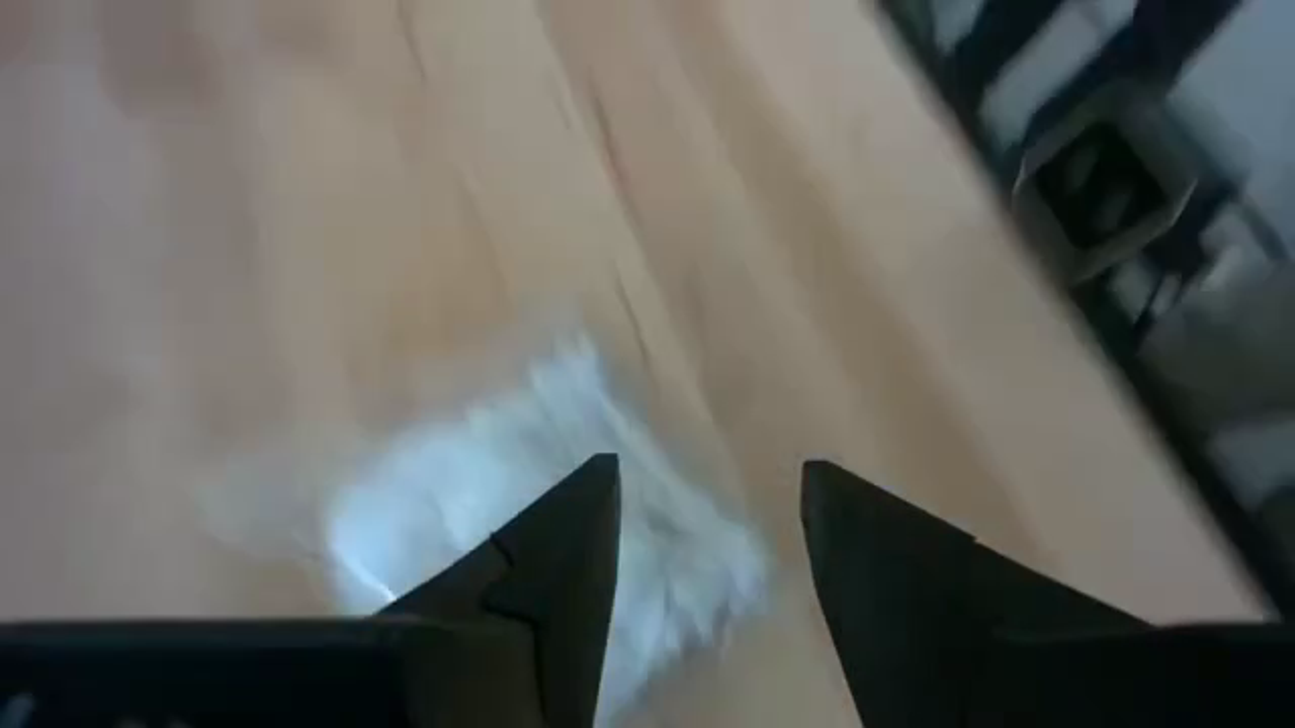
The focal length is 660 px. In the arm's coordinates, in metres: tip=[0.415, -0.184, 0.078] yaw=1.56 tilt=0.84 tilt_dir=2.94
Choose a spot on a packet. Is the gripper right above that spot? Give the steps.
Packet: at (462, 492)
Where the gripper would land: (645, 557)
Gap right in the image ≈ -0.046 m
Gap up in the image ≈ 0.015 m
Image right, in the arm's axes = (cos(yaw), sin(yaw)) = (cos(1.56), sin(1.56)) = (0.011, 1.000)
Image up, in the arm's axes = (-sin(yaw), cos(yaw)) = (-1.000, 0.011)
Move = gap right · image right + gap up · image up = -0.046 · (0.011, 1.000) + 0.015 · (-1.000, 0.011) = (-0.016, -0.046) m
Target = tip + move = (0.415, -0.184) + (-0.016, -0.046) = (0.399, -0.230) m
Distance to move = √((-0.016)² + (-0.046)²) = 0.049 m
Lined up (within 0.02 m)? 0.049 ≥ 0.02, so no
